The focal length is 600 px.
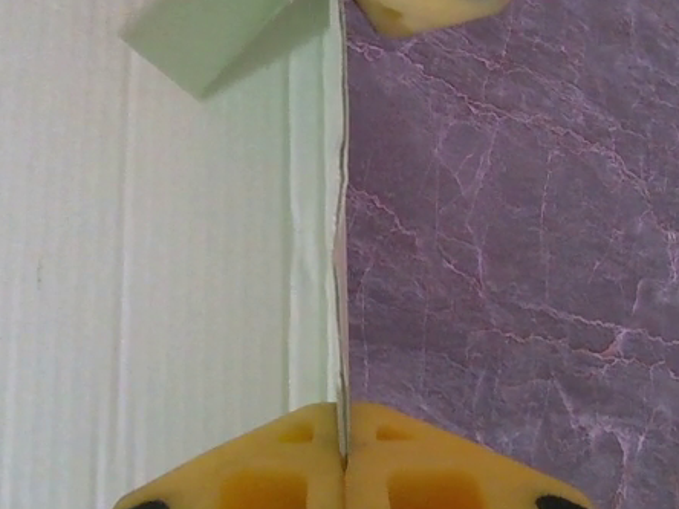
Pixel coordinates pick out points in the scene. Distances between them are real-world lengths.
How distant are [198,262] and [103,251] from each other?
2.1 centimetres

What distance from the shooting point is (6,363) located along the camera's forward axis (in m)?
0.129

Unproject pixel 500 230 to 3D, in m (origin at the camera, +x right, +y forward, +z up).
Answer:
(0.050, 0.186, 0.008)

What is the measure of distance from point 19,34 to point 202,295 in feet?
0.253

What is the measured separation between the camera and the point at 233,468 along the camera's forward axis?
0.242ft

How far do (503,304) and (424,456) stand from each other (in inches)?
4.44

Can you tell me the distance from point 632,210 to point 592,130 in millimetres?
31

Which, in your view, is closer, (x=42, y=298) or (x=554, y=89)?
(x=42, y=298)

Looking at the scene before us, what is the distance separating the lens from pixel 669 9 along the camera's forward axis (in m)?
0.236

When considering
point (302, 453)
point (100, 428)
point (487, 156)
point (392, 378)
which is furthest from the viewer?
point (487, 156)

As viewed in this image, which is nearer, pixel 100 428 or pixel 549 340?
pixel 100 428

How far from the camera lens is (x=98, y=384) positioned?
0.427 feet

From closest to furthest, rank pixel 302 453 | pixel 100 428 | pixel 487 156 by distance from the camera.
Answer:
pixel 302 453 → pixel 100 428 → pixel 487 156

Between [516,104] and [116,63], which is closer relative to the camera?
[116,63]

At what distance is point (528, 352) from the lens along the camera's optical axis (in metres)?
0.180

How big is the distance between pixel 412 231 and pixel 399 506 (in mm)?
109

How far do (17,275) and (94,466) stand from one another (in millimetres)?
45

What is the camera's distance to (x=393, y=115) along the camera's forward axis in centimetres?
18.3

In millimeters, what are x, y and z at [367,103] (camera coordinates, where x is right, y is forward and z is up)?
(9, 181, 47)

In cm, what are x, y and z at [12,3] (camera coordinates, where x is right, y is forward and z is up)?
(-7.9, 14.0, 6.1)

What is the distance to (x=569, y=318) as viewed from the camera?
0.614ft

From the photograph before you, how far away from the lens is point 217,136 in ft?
0.495

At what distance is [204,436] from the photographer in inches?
5.13
